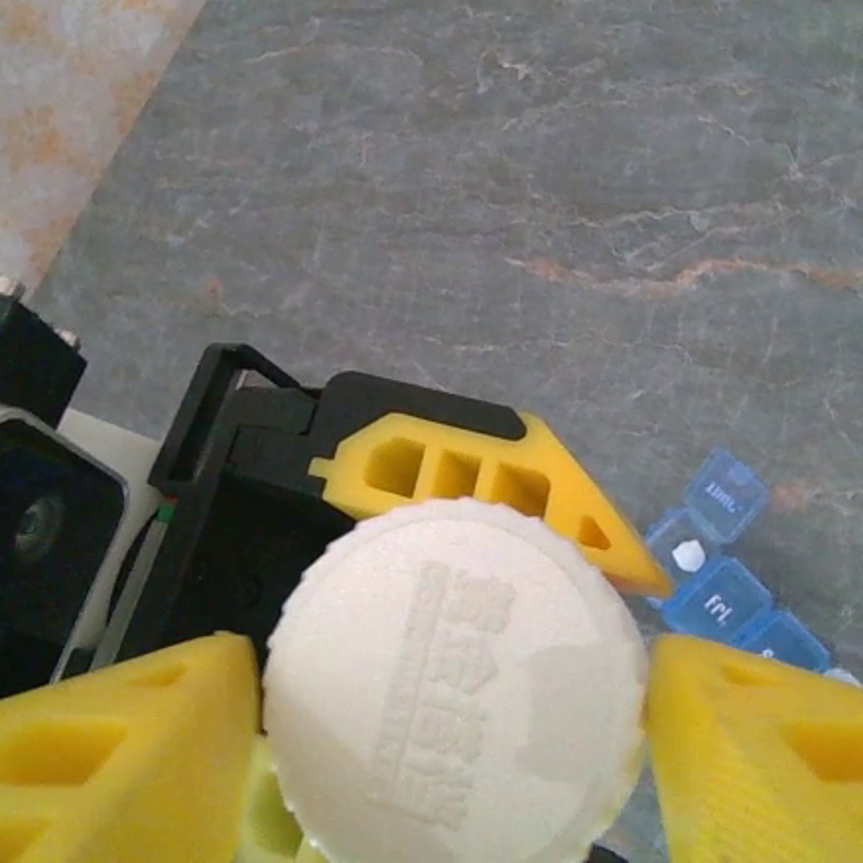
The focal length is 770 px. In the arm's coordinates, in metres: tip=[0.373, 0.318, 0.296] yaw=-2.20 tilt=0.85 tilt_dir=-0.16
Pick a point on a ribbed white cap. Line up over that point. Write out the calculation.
Ribbed white cap: pixel (452, 686)
Going straight down, the gripper lands at: (452, 673)
Gap right in the image ≈ 0.008 m
Gap up in the image ≈ -0.001 m
Image right, in the arm's axes = (cos(yaw), sin(yaw)) = (cos(-2.20), sin(-2.20)) = (-0.589, -0.808)
Image up, in the arm's axes = (-sin(yaw), cos(yaw)) = (0.808, -0.589)
Move = gap right × image right + gap up × image up = 0.008 × (-0.589, -0.808) + (-0.001) × (0.808, -0.589) = (-0.006, -0.006) m
New position = tip + move = (0.373, 0.318) + (-0.006, -0.006) = (0.367, 0.312) m
Distance to move = √((-0.006)² + (-0.006)²) = 0.008 m
Lined up before moving (within 0.02 m)? 0.008 < 0.02, so yes
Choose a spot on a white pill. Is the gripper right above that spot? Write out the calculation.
White pill: pixel (688, 558)
Going straight down, the gripper lands at: (452, 673)
Gap right in the image ≈ -0.021 m, ignoring height (the point only appears right of the landing spot because of the viewpoint)
Gap up in the image ≈ 0.027 m
Image right, in the arm's axes = (cos(yaw), sin(yaw)) = (cos(-2.20), sin(-2.20)) = (-0.589, -0.808)
Image up, in the arm's axes = (-sin(yaw), cos(yaw)) = (0.808, -0.589)
Move = gap right × image right + gap up × image up = -0.021 × (-0.589, -0.808) + 0.027 × (0.808, -0.589) = (0.034, 0.001) m
New position = tip + move = (0.373, 0.318) + (0.034, 0.001) = (0.407, 0.319) m
Distance to move = √(0.034² + 0.001²) = 0.034 m
Lined up (within 0.02 m)? 0.034 ≥ 0.02, so no
